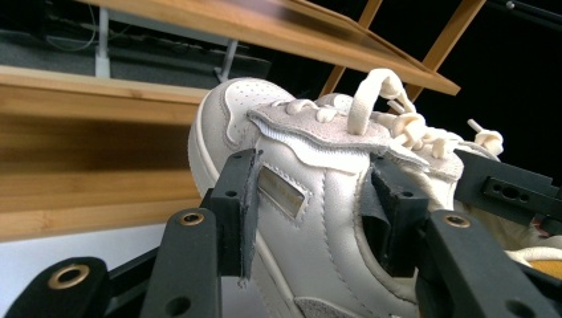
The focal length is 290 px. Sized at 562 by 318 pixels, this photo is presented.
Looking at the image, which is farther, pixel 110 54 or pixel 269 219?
pixel 110 54

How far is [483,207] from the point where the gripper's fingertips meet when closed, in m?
0.080

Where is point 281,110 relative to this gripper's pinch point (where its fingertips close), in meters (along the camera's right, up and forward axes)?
(-0.009, 0.028, 0.006)

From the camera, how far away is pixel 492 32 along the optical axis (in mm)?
956

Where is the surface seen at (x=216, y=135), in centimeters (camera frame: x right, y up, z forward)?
(-2.9, 1.1, 13.2)

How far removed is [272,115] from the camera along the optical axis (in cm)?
11.1

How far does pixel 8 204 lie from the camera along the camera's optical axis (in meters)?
0.223

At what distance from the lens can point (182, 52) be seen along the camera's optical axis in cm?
213.0

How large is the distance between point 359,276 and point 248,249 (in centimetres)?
3.2

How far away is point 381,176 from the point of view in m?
0.085

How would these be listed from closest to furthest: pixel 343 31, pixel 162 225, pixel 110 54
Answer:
pixel 162 225, pixel 343 31, pixel 110 54

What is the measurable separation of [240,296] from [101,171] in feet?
0.590

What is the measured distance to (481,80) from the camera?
986mm

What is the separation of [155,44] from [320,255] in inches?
91.64

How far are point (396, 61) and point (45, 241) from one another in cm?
37.0

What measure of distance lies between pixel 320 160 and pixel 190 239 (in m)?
0.048

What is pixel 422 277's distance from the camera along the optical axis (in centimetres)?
7.2

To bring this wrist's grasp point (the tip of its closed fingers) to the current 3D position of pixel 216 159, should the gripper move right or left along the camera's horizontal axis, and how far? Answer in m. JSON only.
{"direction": "left", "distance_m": 0.038}

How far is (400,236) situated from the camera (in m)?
0.076

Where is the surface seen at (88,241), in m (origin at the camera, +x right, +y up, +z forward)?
(-0.155, -0.067, 0.230)

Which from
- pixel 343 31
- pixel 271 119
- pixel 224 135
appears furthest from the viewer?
pixel 343 31

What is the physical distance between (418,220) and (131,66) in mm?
1958

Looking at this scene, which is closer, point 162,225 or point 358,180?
point 358,180

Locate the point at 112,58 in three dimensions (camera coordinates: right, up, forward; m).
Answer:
(-0.993, 0.590, 1.677)

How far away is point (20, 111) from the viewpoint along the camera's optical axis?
298mm

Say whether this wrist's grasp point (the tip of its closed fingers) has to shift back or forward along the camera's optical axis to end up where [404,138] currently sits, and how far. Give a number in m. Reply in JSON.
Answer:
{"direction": "forward", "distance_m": 0.020}

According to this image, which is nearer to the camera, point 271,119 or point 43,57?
point 271,119
